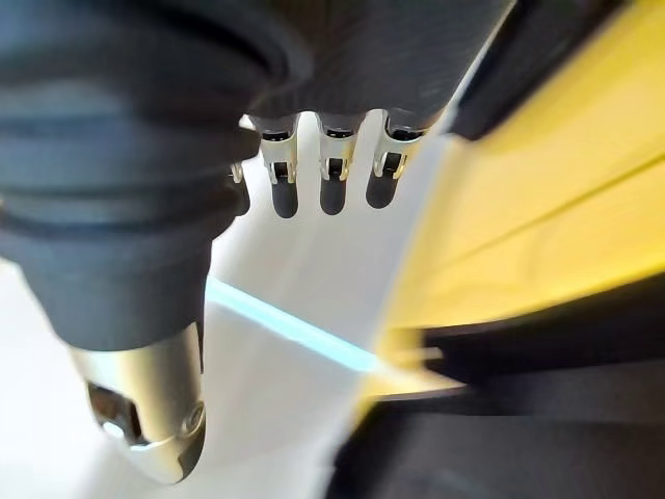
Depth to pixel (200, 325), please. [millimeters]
83 millimeters

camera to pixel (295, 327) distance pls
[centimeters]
58.2 centimeters

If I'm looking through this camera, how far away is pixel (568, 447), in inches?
4.8 inches

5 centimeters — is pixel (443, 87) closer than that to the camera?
no

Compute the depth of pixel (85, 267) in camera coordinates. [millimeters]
57 millimeters

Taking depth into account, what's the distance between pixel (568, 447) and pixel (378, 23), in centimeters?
15.1 centimeters

